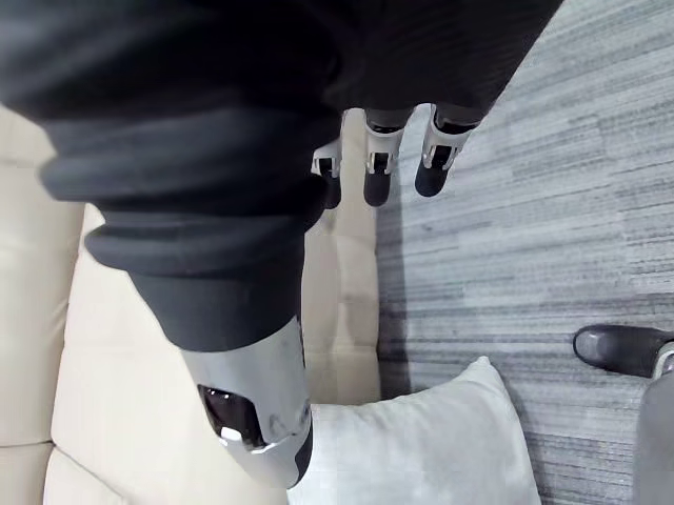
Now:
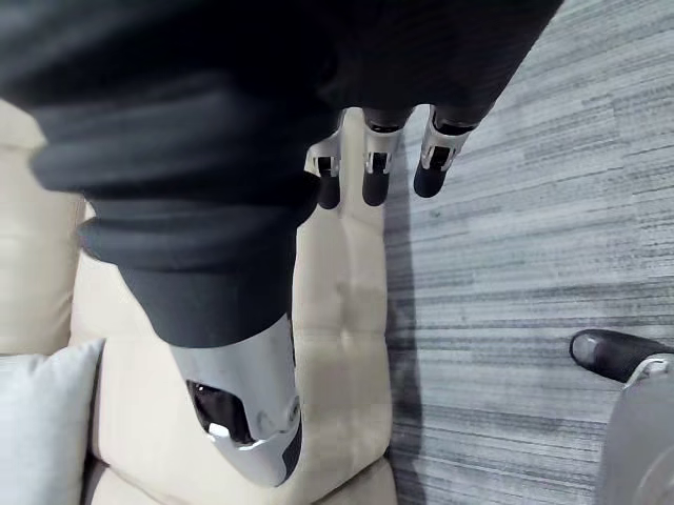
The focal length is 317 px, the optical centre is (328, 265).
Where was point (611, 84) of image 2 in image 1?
[597, 104]
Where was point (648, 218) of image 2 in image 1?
[634, 235]
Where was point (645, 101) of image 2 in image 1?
[630, 121]
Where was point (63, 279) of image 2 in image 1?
[59, 289]
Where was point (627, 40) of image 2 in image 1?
[613, 61]
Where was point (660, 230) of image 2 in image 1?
[646, 248]
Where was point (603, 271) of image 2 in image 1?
[591, 287]
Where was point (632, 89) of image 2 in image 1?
[617, 109]
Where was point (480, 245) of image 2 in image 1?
[471, 260]
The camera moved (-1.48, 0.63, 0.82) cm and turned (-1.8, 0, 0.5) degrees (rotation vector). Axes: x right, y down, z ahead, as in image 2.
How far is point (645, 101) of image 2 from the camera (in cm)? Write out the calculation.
Same point in image 1: (630, 121)
Lens distortion: too large to triangulate
Depth ≈ 51.8 cm
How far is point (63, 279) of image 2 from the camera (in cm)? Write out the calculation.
Same point in image 1: (59, 289)
Lens distortion: small
Without the rotation = (59, 289) rotated by (1.8, 0, -0.5) degrees = (60, 281)
Parallax in x = 60 - 63 = -3 px, too small to triangulate
Depth ≈ 70.9 cm
